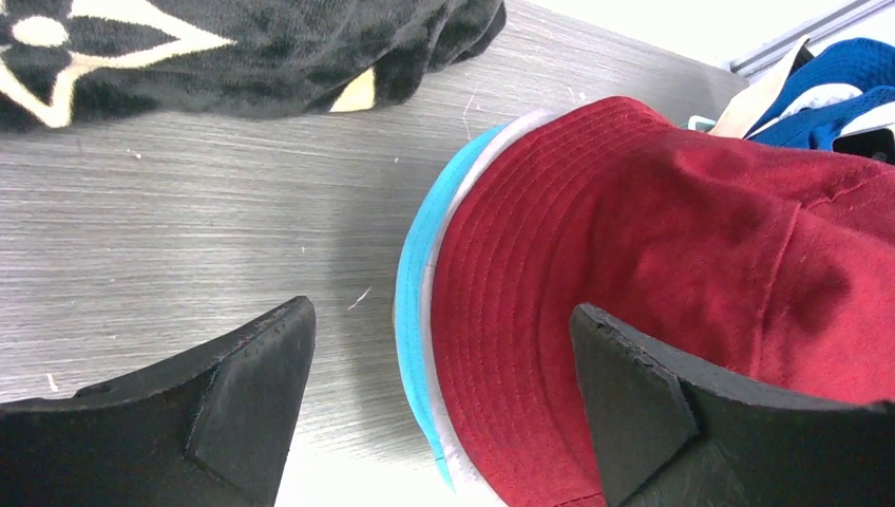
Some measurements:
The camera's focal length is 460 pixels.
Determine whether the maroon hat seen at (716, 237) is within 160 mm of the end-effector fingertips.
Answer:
Yes.
